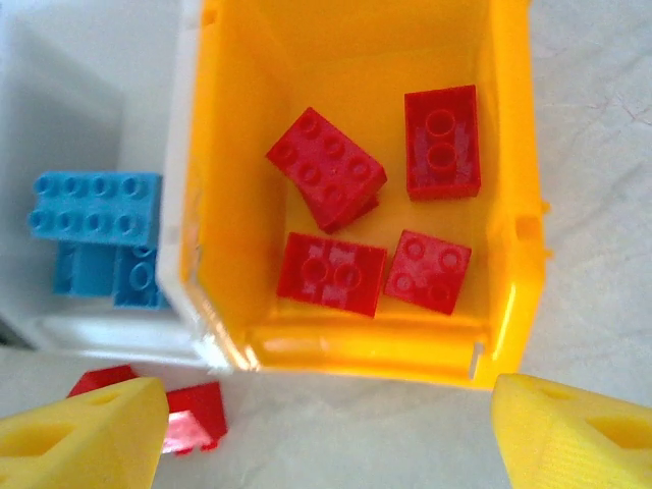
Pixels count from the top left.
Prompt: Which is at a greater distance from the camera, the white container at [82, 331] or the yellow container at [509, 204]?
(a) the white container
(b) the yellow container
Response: (a) the white container

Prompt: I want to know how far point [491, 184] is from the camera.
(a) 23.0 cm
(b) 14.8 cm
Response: (b) 14.8 cm

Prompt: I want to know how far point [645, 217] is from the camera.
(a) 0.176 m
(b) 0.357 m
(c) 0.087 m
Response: (a) 0.176 m

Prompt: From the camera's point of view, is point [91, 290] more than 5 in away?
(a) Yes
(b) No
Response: (a) Yes

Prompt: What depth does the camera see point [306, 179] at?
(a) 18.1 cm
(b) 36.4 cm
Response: (a) 18.1 cm

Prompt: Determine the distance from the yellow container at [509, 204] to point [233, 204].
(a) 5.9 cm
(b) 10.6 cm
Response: (b) 10.6 cm

